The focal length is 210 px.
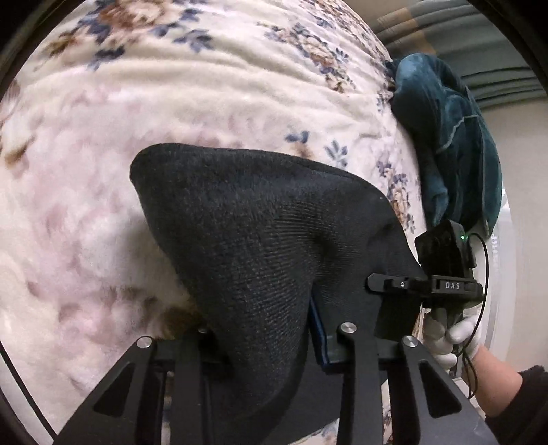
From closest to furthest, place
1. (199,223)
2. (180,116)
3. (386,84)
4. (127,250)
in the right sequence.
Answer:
1. (199,223)
2. (127,250)
3. (180,116)
4. (386,84)

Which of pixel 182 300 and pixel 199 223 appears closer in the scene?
pixel 199 223

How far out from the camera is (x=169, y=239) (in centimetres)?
7.7

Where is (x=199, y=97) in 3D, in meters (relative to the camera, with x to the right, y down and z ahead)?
(-0.065, -0.116, 0.144)

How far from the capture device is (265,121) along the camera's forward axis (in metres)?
0.194

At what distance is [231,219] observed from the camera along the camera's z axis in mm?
81

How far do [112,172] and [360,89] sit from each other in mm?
464

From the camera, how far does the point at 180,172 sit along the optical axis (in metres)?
0.078

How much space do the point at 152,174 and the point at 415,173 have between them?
0.667m

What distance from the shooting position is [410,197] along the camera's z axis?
1.487 ft

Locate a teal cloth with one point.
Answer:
(452, 137)

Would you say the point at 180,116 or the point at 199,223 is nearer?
the point at 199,223

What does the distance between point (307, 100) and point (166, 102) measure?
0.613 ft

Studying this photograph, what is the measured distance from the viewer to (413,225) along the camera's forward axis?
0.446 m

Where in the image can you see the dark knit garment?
(260,246)

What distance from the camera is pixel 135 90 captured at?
10.4cm

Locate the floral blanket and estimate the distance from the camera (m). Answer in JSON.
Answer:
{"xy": [171, 103], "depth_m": 0.128}

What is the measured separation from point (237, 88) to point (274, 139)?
0.069 meters

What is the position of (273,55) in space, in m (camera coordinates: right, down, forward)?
(-0.002, -0.235, 0.204)

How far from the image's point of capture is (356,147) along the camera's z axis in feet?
0.999
